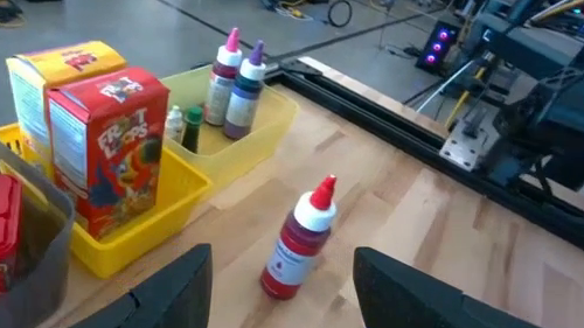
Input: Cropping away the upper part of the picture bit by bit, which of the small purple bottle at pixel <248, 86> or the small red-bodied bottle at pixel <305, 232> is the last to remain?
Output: the small red-bodied bottle
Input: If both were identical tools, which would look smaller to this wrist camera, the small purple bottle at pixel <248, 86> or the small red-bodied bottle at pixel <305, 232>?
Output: the small purple bottle
